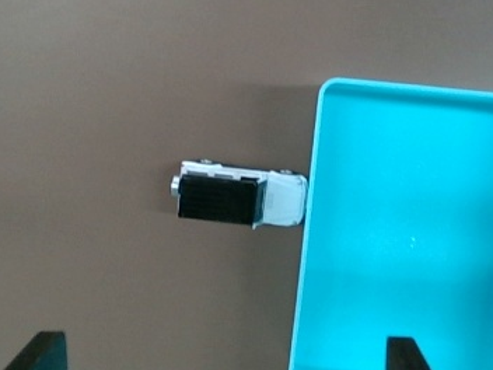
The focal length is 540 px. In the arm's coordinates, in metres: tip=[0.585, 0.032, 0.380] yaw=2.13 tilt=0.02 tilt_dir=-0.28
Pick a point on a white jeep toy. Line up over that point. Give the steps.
White jeep toy: pixel (234, 199)
Going straight down, the gripper lands at: (258, 157)
Gap right in the picture ~ -0.022 m
Gap up in the picture ~ -0.031 m
Picture right, in the arm's axes = (cos(yaw), sin(yaw)) = (cos(2.13), sin(2.13)) = (-0.531, 0.848)
Picture up, in the arm's axes = (-sin(yaw), cos(yaw)) = (-0.848, -0.531)
Move = gap right * picture right + gap up * picture up = -0.022 * (-0.531, 0.848) + (-0.031) * (-0.848, -0.531) = (0.038, -0.002) m
Target = tip + move = (0.585, 0.032) + (0.038, -0.002) = (0.623, 0.030) m
Length of the move = sqrt(0.038**2 + (-0.002)**2) = 0.038 m
Lined up before the move (within 0.02 m)? 0.038 >= 0.02, so no
